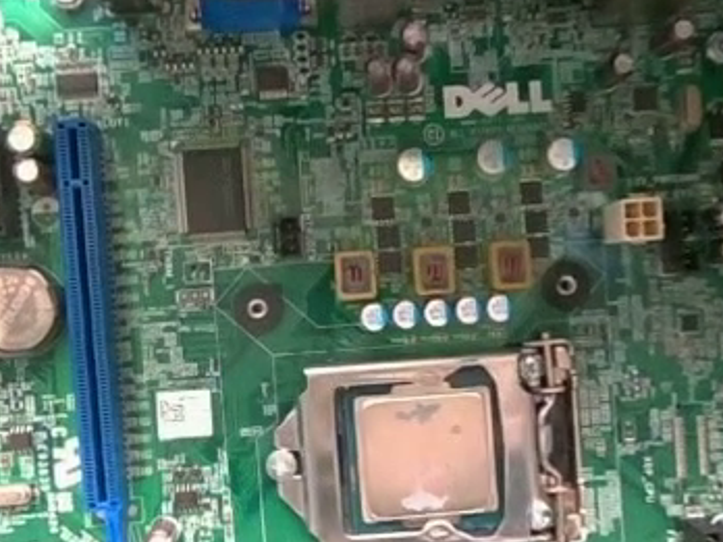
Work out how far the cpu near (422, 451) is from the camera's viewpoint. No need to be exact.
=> Roughly 19 centimetres.
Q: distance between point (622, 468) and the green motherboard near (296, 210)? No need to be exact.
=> ~10 centimetres
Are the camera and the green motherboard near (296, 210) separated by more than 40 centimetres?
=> No
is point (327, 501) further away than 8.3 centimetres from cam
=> Yes
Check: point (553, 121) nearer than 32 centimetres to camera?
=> Yes
